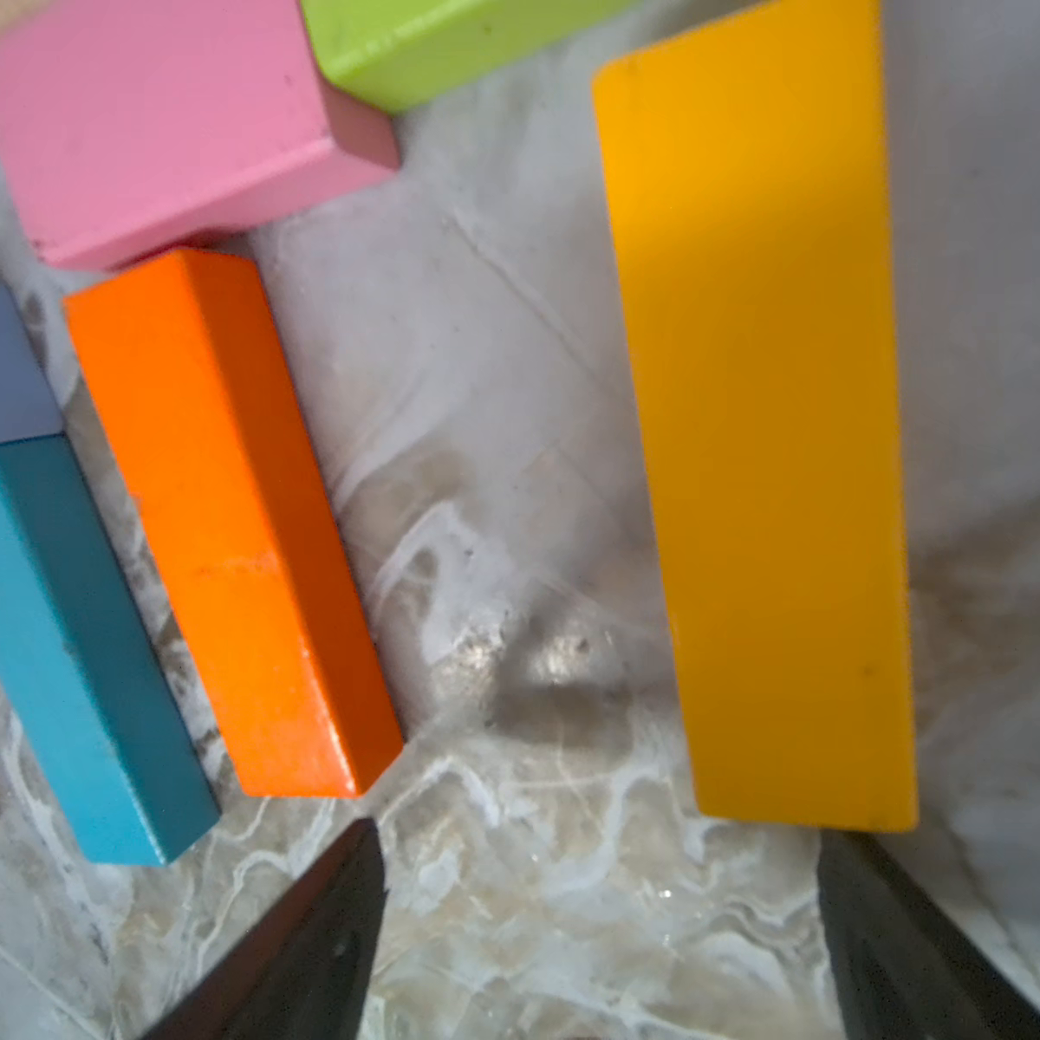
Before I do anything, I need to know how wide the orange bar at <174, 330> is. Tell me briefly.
Roughly 32 millimetres.
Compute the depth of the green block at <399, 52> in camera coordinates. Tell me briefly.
Estimated at 72 millimetres.
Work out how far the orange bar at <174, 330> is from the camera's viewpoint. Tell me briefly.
Its depth is about 91 millimetres.
